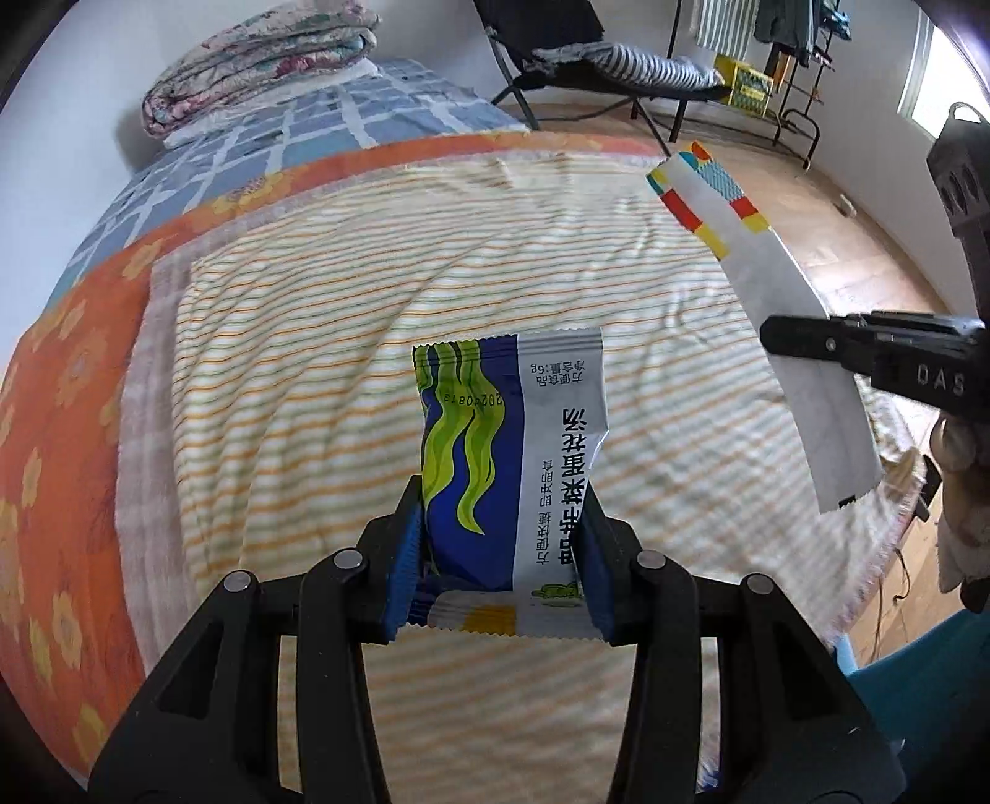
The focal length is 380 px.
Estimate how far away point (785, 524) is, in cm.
16.7
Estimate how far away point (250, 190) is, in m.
0.348
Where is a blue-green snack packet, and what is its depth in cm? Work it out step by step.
Pixel: (513, 409)
Edge pixels: (422, 480), (588, 482)
Apparent size = √((588 - 422)² + (482 - 480)²) = 166 px
Physical size ≈ 4.6 cm
Depth = focal length × physical size / apparent size = 380 × 4.6 / 166 = 10.5 cm
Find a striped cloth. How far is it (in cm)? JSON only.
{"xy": [297, 414], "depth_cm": 18.2}
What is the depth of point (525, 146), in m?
0.425
